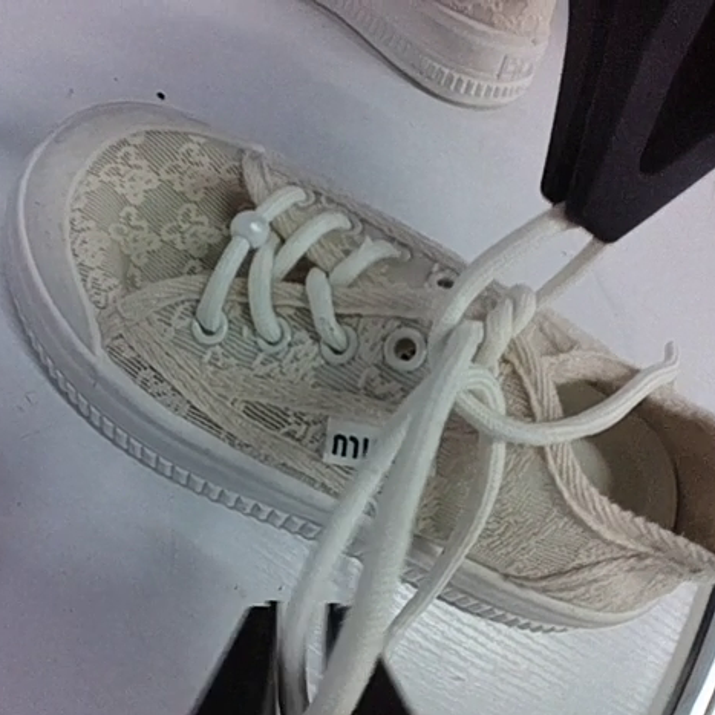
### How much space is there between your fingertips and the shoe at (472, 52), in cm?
23.4 centimeters

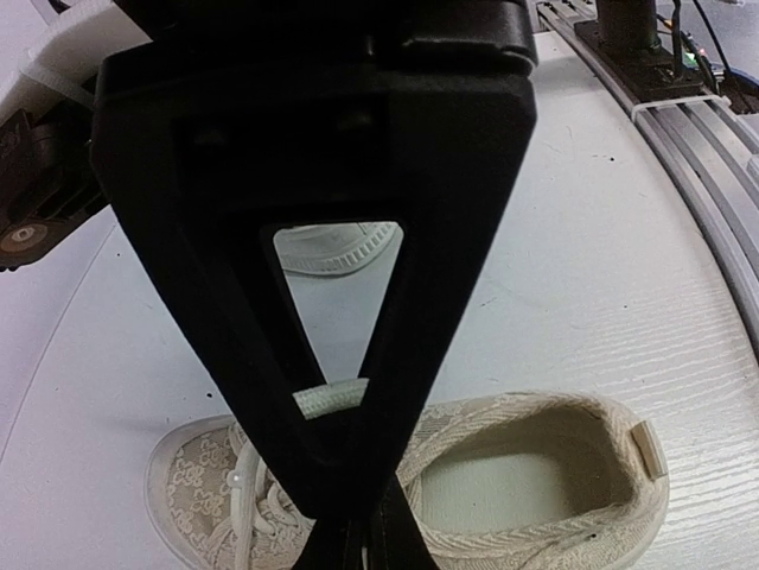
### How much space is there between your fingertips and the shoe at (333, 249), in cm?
19.1 centimeters

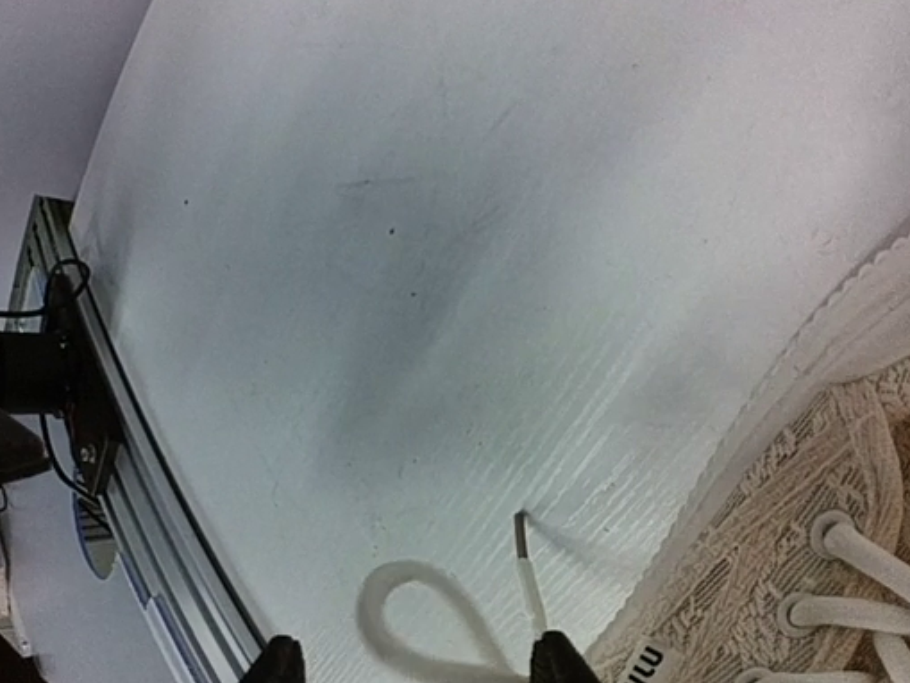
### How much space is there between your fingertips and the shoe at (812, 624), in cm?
6.7 centimeters

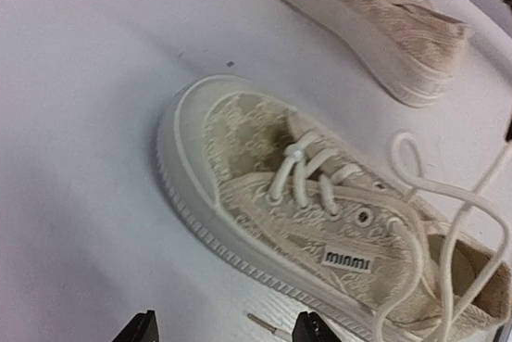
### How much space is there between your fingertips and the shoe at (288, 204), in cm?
7.7 centimeters

